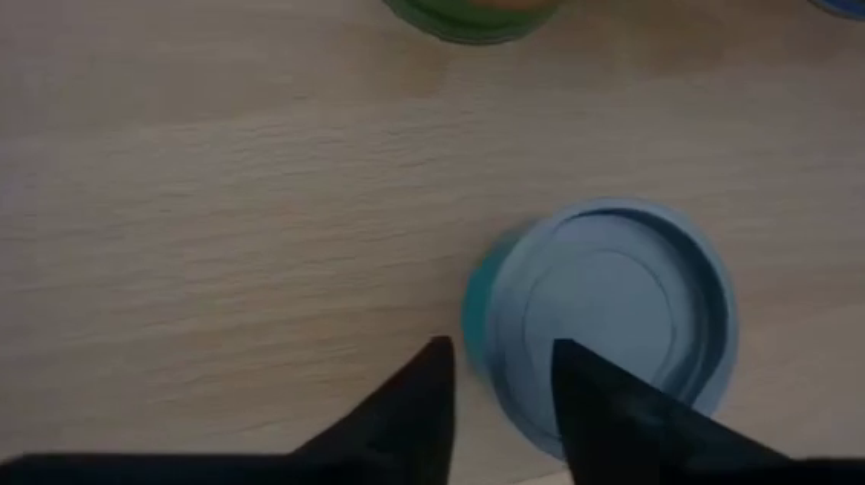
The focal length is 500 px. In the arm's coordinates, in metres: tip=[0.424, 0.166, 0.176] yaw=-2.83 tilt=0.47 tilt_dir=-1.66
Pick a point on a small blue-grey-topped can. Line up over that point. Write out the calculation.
Small blue-grey-topped can: pixel (611, 323)
Spot straight below the gripper: (513, 365)
Gap right in the image ≈ 0.022 m
Gap up in the image ≈ 0.009 m
Image right, in the arm's axes = (cos(yaw), sin(yaw)) = (cos(-2.83), sin(-2.83)) = (-0.952, -0.307)
Image up, in the arm's axes = (-sin(yaw), cos(yaw)) = (0.307, -0.952)
Move = gap right × image right + gap up × image up = 0.022 × (-0.952, -0.307) + 0.009 × (0.307, -0.952) = (-0.018, -0.015) m
Goal = tip + move = (0.424, 0.166) + (-0.018, -0.015) = (0.406, 0.151) m
Length of the move = √((-0.018)² + (-0.015)²) = 0.023 m
Lined up before the move (within 0.02 m)? 0.023 ≥ 0.02, so no
